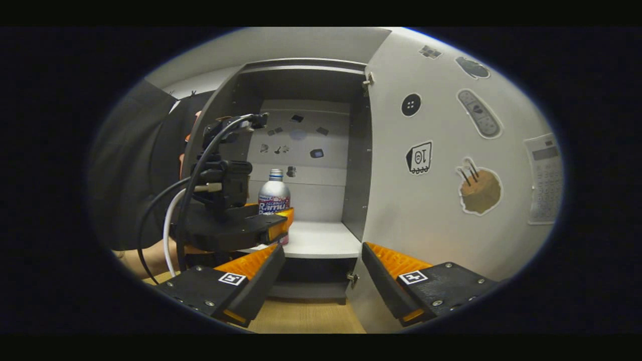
nearer of the shelf located at column 321, row 240 and the bottle located at column 274, row 193: bottle
the cabinet located at column 235, row 97 observed depth (centimetres): 30.0
measured depth of point column 250, row 257 (centimetres): 11.0
straight-line distance the bottle located at column 274, row 193 to the shelf located at column 321, row 240 (centimetres): 18.5
point column 355, row 229 camera distance (centimetres): 42.6
nearer the camera, point column 282, row 105 or point column 316, row 248: point column 316, row 248
